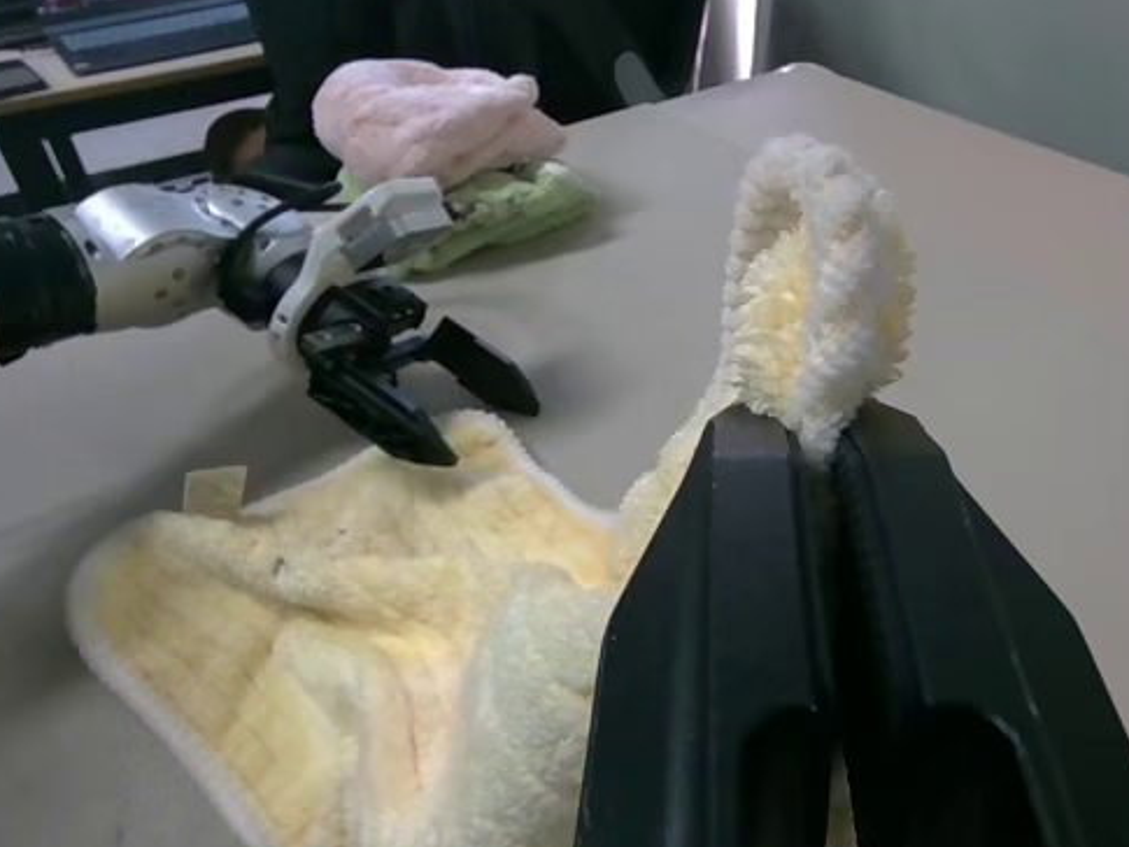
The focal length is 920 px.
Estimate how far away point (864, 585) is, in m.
0.07
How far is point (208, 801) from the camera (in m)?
0.29
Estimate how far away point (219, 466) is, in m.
0.44
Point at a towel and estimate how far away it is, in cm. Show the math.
Pixel: (399, 119)
Edges: (314, 122), (561, 129)
Size in the image = √((561 − 314)² + (129 − 122)²) = 247 px
True size ≈ 16.6 cm
Depth = focal length × true size ÷ size in the image = 920 × 16.6 ÷ 247 = 61.8 cm
